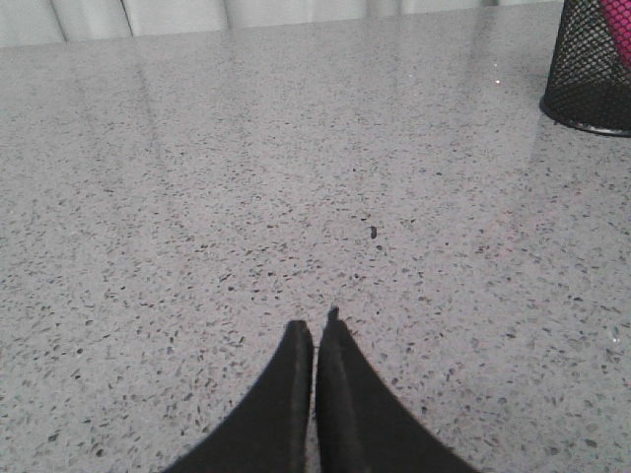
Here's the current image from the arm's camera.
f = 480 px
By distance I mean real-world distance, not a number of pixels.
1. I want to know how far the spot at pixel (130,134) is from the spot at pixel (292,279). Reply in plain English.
Close to 0.192 m.
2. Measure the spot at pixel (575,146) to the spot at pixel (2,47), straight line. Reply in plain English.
I'd say 0.577 m.
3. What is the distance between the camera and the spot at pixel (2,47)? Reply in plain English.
Roughly 0.540 m.
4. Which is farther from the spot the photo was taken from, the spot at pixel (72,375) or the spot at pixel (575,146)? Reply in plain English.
The spot at pixel (575,146) is the more distant one.
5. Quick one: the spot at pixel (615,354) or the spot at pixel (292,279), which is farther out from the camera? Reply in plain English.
The spot at pixel (292,279) is further away.
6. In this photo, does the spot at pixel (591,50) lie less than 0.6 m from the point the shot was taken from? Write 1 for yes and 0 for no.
1
